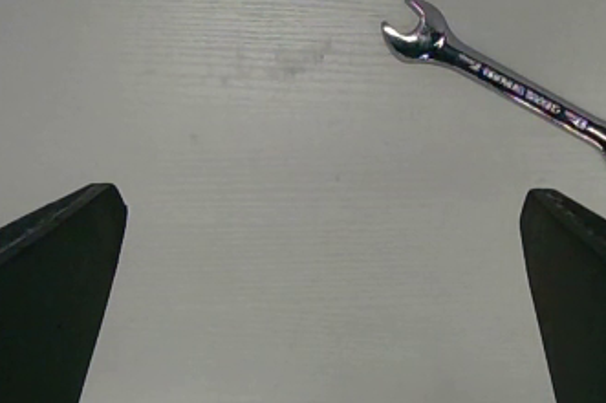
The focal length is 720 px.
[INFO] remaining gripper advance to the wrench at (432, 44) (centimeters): 18.0
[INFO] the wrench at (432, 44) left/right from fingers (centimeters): right by 4.9
